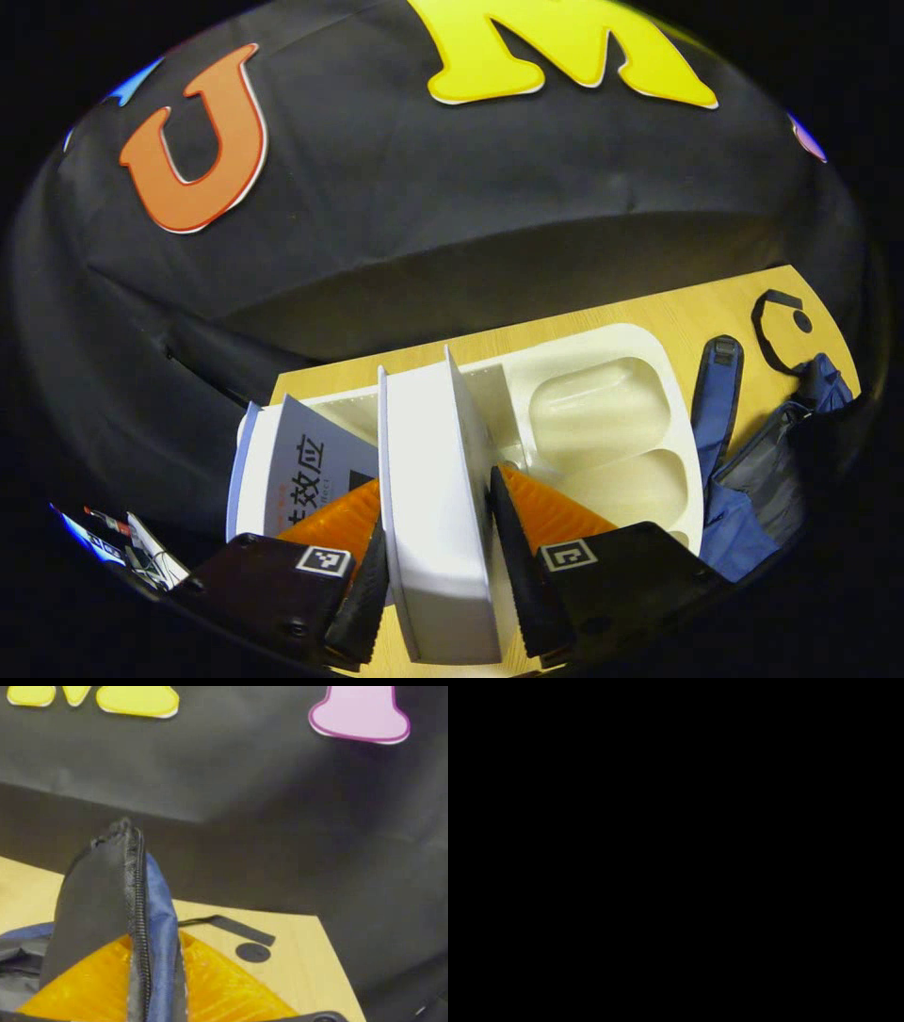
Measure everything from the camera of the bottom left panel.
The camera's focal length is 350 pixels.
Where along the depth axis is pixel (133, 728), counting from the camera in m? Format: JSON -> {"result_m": 0.533}
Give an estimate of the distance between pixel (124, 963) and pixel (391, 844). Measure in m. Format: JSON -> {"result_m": 0.554}
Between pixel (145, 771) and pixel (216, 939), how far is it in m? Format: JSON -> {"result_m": 0.329}
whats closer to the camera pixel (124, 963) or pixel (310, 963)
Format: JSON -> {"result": "pixel (124, 963)"}
